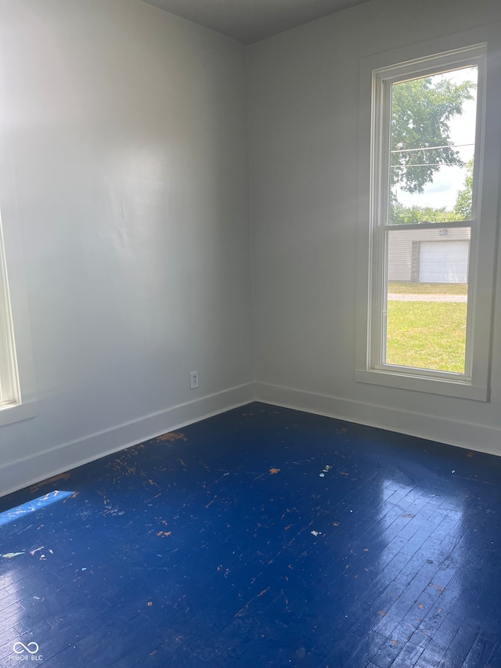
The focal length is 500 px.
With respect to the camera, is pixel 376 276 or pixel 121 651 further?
pixel 376 276

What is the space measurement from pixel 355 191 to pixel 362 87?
632mm

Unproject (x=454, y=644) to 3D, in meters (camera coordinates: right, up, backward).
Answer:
(0.63, -0.96, -1.53)

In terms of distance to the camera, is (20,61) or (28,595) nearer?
(28,595)

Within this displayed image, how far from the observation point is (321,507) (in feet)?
7.70

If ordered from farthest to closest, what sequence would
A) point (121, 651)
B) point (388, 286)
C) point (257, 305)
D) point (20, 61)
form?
point (257, 305), point (388, 286), point (20, 61), point (121, 651)

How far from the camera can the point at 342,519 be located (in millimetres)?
2234

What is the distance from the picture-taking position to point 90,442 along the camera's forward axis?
2.90 metres

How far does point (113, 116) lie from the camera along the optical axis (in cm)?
288

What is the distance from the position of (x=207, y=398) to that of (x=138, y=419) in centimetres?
61

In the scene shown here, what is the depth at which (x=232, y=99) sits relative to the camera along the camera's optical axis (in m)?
3.63

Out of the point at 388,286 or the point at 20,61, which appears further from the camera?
the point at 388,286

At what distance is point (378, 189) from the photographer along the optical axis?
3197mm

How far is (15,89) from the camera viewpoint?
2447 millimetres

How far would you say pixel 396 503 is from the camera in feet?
7.77

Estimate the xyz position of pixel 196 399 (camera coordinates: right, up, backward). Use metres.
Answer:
(-0.38, -0.47, -3.55)

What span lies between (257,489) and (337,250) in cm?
172

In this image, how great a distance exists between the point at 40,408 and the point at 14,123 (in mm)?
1454

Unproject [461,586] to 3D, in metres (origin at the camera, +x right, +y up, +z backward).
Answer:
(0.76, -0.91, -1.80)

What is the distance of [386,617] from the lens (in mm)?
1651

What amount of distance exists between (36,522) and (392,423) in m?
2.18

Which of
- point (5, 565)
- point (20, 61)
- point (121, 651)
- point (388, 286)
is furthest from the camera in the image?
point (388, 286)

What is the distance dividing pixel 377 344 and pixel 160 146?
75.4 inches
